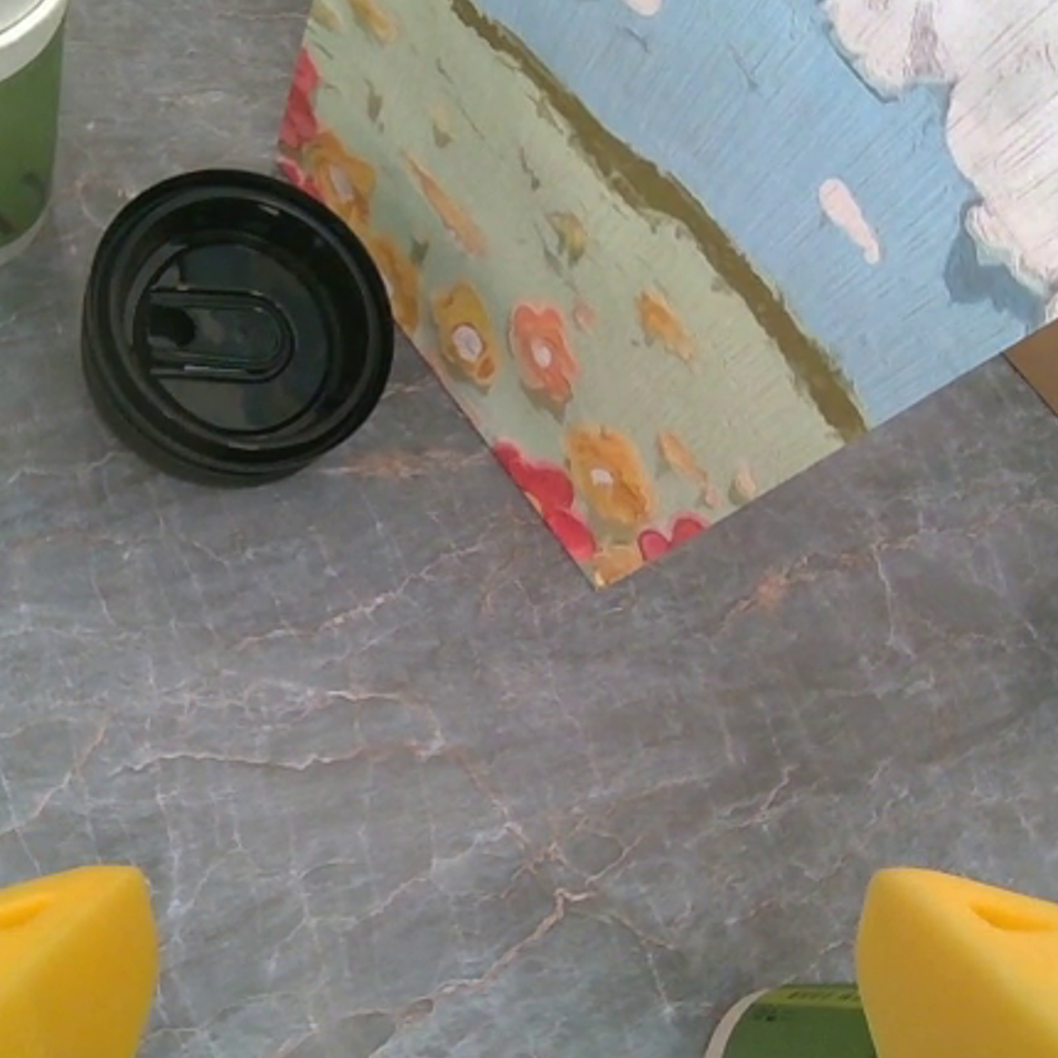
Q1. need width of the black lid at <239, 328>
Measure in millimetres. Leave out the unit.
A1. 90

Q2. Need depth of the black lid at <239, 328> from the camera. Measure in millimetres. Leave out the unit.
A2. 298

